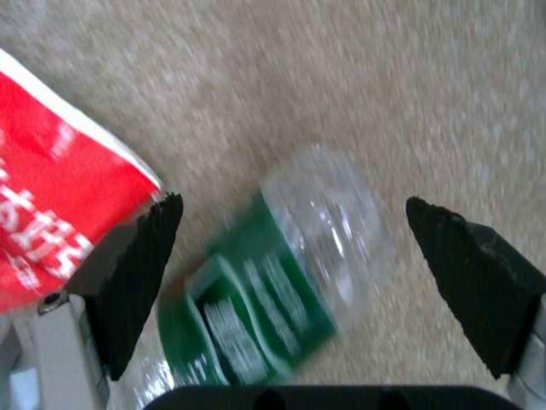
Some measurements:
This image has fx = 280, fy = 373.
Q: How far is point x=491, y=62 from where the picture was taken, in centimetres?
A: Estimated at 17.8 cm.
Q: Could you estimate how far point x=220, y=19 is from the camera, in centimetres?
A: Point x=220, y=19 sits about 16.9 cm away.
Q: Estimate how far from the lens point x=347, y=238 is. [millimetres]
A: Its depth is about 167 mm.
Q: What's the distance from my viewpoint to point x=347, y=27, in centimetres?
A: About 17.3 cm from the camera.
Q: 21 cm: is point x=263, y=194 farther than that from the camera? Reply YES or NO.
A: NO.
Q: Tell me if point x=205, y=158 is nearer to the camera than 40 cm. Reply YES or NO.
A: YES.
